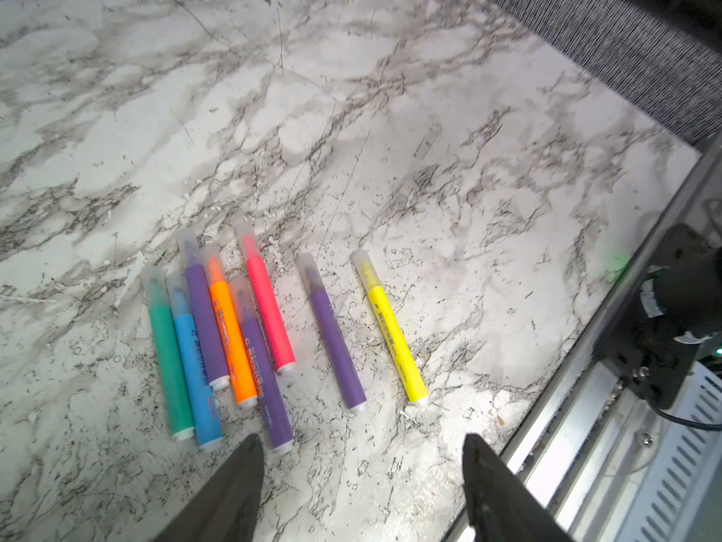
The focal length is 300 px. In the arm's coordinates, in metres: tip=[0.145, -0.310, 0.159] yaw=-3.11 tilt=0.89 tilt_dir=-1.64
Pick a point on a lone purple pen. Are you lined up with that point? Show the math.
Lone purple pen: pixel (333, 343)
Where the gripper would land if lowered straight down: (338, 429)
Error right in the image ≈ -0.006 m
Error up in the image ≈ 0.060 m
Image right, in the arm's axes = (cos(yaw), sin(yaw)) = (cos(-3.11), sin(-3.11)) = (-1.000, -0.032)
Image up, in the arm's axes = (-sin(yaw), cos(yaw)) = (0.032, -1.000)
Move = error right × image right + error up × image up = -0.006 × (-1.000, -0.032) + 0.060 × (0.032, -1.000) = (0.008, -0.060) m
Target = tip + move = (0.145, -0.310) + (0.008, -0.060) = (0.153, -0.370) m
Distance to move = √(0.008² + (-0.060)²) = 0.061 m
Lined up (within 0.02 m)? 0.061 ≥ 0.02, so no
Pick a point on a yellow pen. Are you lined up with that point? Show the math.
Yellow pen: pixel (392, 333)
Where the gripper would land if lowered straight down: (338, 429)
Error right in the image ≈ 0.043 m
Error up in the image ≈ 0.069 m
Image right, in the arm's axes = (cos(yaw), sin(yaw)) = (cos(-3.11), sin(-3.11)) = (-1.000, -0.032)
Image up, in the arm's axes = (-sin(yaw), cos(yaw)) = (0.032, -1.000)
Move = error right × image right + error up × image up = 0.043 × (-1.000, -0.032) + 0.069 × (0.032, -1.000) = (-0.041, -0.070) m
Target = tip + move = (0.145, -0.310) + (-0.041, -0.070) = (0.104, -0.380) m
Distance to move = √((-0.041)² + (-0.070)²) = 0.081 m
Lined up (within 0.02 m)? 0.081 ≥ 0.02, so no
